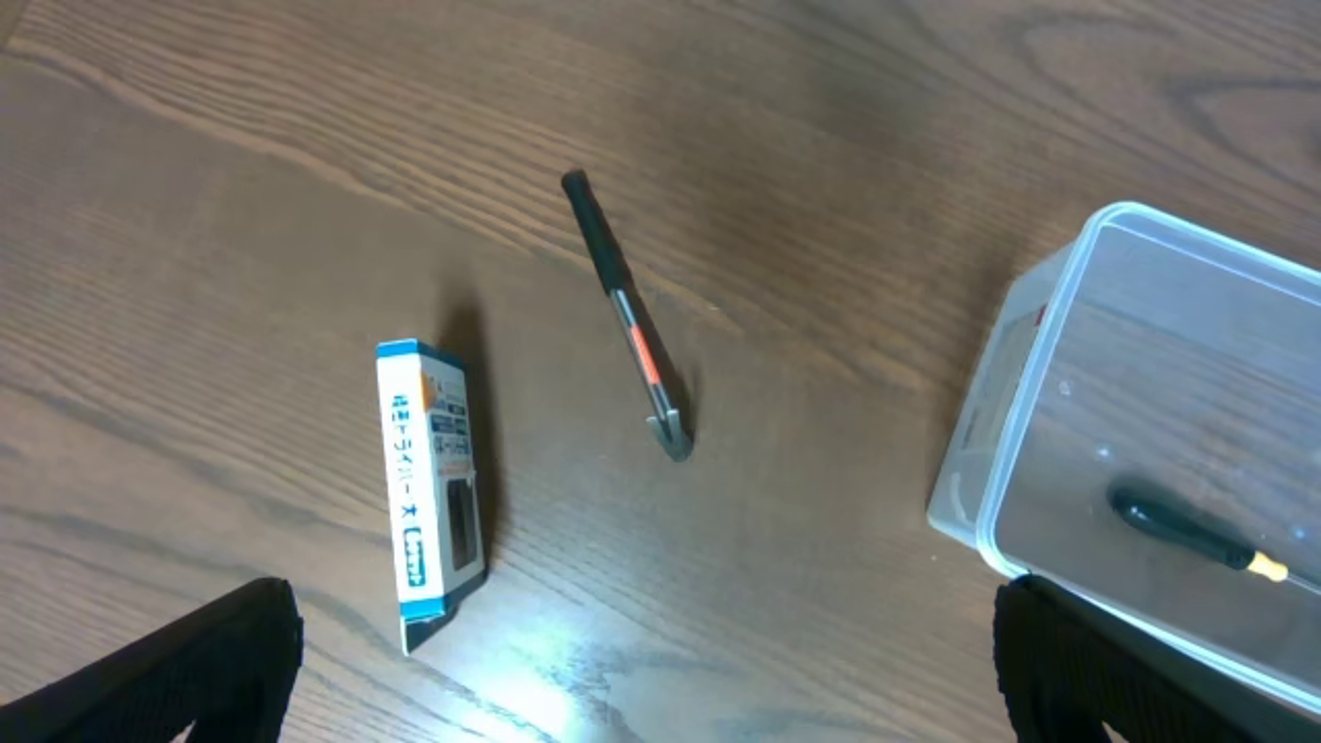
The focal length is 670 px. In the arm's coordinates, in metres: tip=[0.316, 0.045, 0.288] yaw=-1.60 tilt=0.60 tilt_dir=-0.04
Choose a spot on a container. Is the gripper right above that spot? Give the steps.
Container: at (1148, 374)
Going straight down, the gripper lands at: (655, 505)
Gap right in the picture ≈ 0.299 m
Gap up in the picture ≈ 0.082 m
Picture right, in the arm's axes = (cos(yaw), sin(yaw)) = (cos(-1.60), sin(-1.60)) = (-0.029, -1.000)
Picture up, in the arm's axes = (-sin(yaw), cos(yaw)) = (1.000, -0.029)
Move = gap right * picture right + gap up * picture up = 0.299 * (-0.029, -1.000) + 0.082 * (1.000, -0.029) = (0.073, -0.301) m
Goal = tip + move = (0.316, 0.045) + (0.073, -0.301) = (0.389, -0.256) m
Length of the move = sqrt(0.073^2 + (-0.301)^2) = 0.310 m
Lined up (within 0.02 m)? 0.310 >= 0.02, so no
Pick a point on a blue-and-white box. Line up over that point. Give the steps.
Blue-and-white box: at (420, 372)
Going straight down, the gripper lands at: (655, 505)
Gap right in the picture ≈ -0.116 m
Gap up in the picture ≈ 0.066 m
Picture right, in the arm's axes = (cos(yaw), sin(yaw)) = (cos(-1.60), sin(-1.60)) = (-0.029, -1.000)
Picture up, in the arm's axes = (-sin(yaw), cos(yaw)) = (1.000, -0.029)
Move = gap right * picture right + gap up * picture up = -0.116 * (-0.029, -1.000) + 0.066 * (1.000, -0.029) = (0.069, 0.114) m
Goal = tip + move = (0.316, 0.045) + (0.069, 0.114) = (0.385, 0.159) m
Length of the move = sqrt(0.069^2 + 0.114^2) = 0.133 m
Lined up before moving (within 0.02 m)? 0.133 >= 0.02, so no
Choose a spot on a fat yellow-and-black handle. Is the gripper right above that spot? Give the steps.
Fat yellow-and-black handle: at (1148, 514)
Going straight down, the gripper lands at: (655, 505)
Gap right in the picture ≈ 0.285 m
Gap up in the picture ≈ -0.002 m
Picture right, in the arm's axes = (cos(yaw), sin(yaw)) = (cos(-1.60), sin(-1.60)) = (-0.029, -1.000)
Picture up, in the arm's axes = (-sin(yaw), cos(yaw)) = (1.000, -0.029)
Move = gap right * picture right + gap up * picture up = 0.285 * (-0.029, -1.000) + (-0.002) * (1.000, -0.029) = (-0.010, -0.285) m
Goal = tip + move = (0.316, 0.045) + (-0.010, -0.285) = (0.306, -0.240) m
Length of the move = sqrt((-0.010)^2 + (-0.285)^2) = 0.285 m
Lined up (within 0.02 m)? 0.285 >= 0.02, so no
